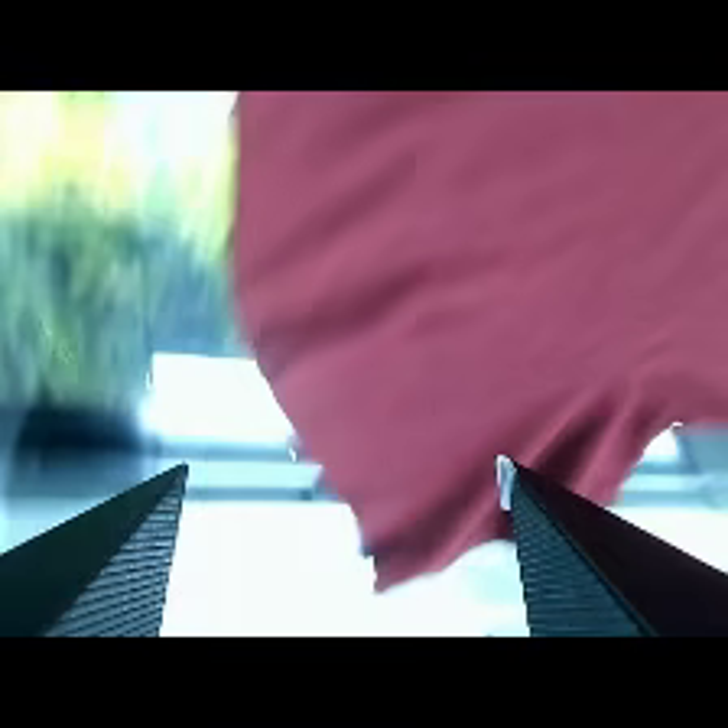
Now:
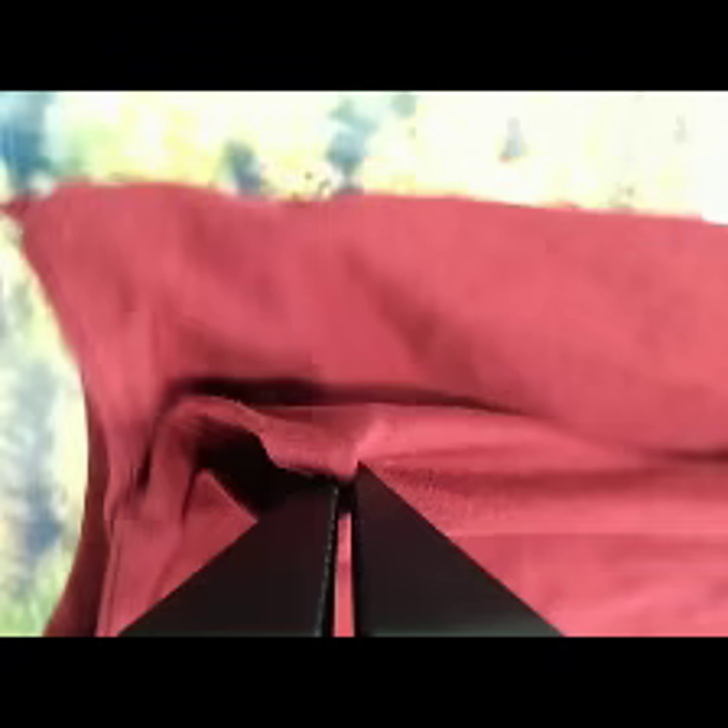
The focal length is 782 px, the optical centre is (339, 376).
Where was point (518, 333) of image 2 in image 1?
out of view
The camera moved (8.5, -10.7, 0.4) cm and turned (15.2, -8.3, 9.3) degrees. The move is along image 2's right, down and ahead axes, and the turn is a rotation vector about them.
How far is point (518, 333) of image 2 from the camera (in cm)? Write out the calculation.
Match in image 1: out of view, so can't triangulate
Depth ≈ 20.7 cm
